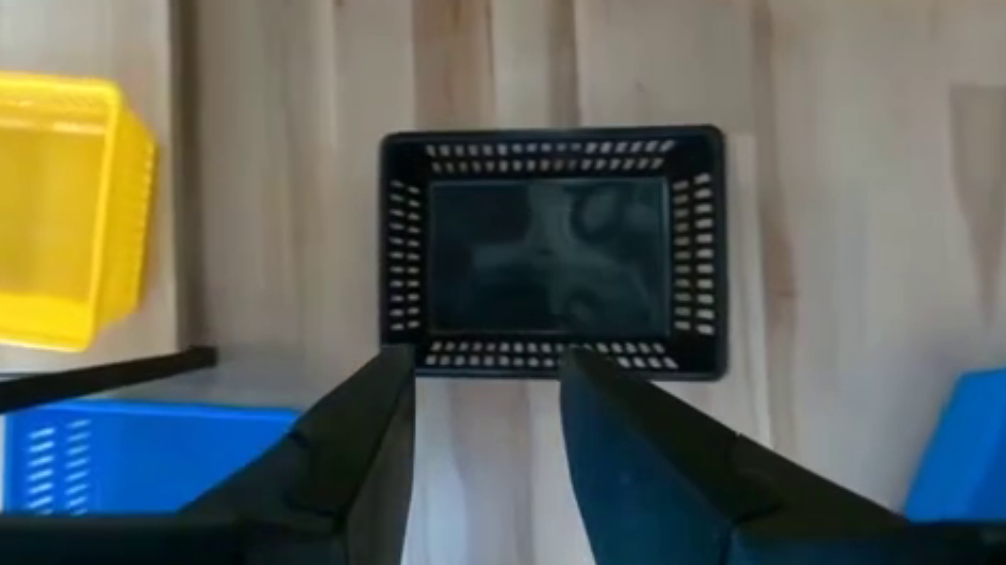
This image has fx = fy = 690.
What's the camera's distance to the black basket @ (x=553, y=229)?
36.5 cm.
Depth to the blue basket @ (x=118, y=457), please.
38.9 cm.
Width across the black basket @ (x=553, y=229), please.
15.6 cm.
